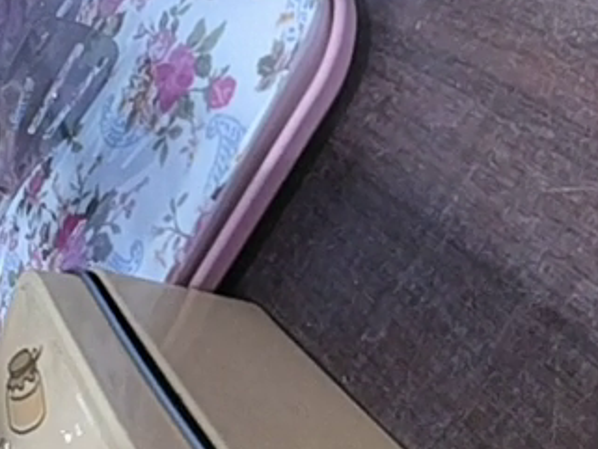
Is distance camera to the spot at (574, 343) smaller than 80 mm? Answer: No.
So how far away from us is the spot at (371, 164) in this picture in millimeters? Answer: 157
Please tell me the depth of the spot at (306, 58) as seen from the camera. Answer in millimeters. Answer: 156
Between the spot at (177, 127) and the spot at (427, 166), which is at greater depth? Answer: spot at (177, 127)
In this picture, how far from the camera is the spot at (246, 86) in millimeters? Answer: 189
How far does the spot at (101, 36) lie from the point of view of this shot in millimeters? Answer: 271
